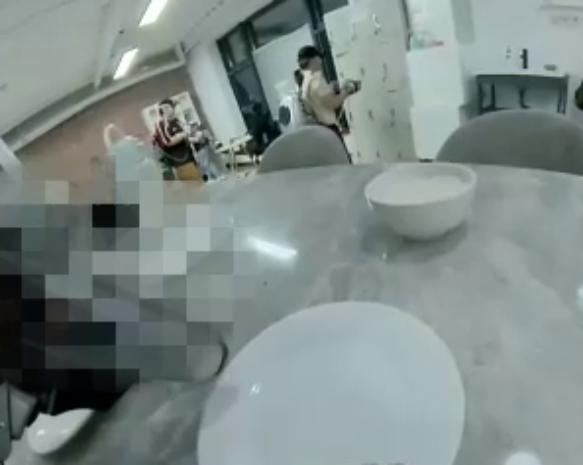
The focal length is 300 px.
Prompt: Point to a plate. Answer in JSON.
Response: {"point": [328, 401]}

Prompt: How far does the camera sit from the spot at pixel (x=307, y=226)? (in centimeters) Answer in JSON.
Response: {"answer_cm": 37.1}

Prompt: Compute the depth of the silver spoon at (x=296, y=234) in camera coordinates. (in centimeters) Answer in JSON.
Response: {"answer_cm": null}

